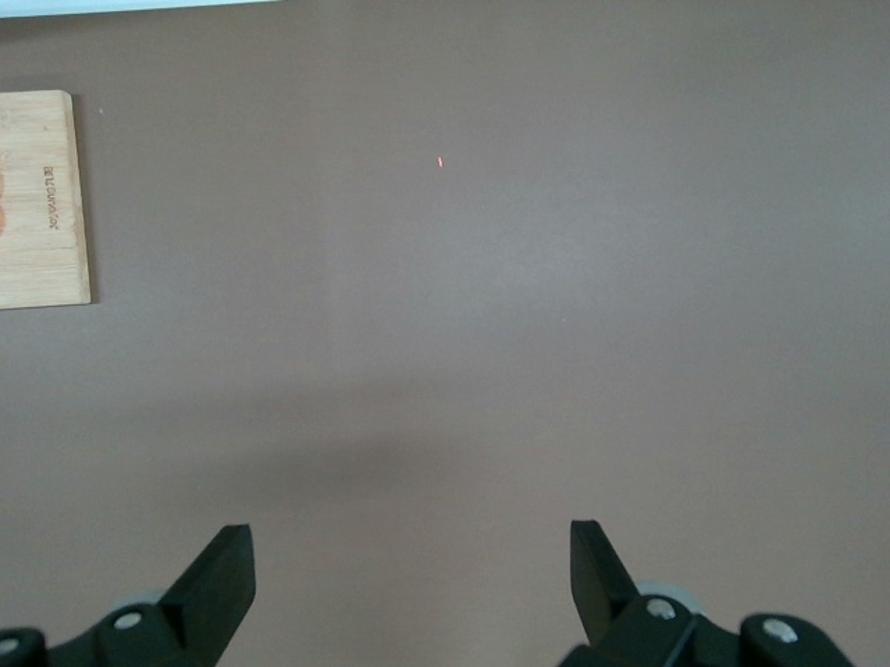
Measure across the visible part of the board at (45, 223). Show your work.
True size ≈ 23.6 cm
Edge pixels: (45, 91), (45, 305)
Size in the image = 305 - 91 = 214 px
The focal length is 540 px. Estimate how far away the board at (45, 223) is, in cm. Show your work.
Depth = focal length * true size / size in the image = 540 * 23.6 / 214 = 59.6 cm
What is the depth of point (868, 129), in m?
0.61
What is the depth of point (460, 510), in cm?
63.6
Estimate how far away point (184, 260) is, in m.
0.62
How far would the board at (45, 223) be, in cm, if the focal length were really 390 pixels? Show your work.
Depth = focal length * true size / size in the image = 390 * 23.6 / 214 = 43.0 cm
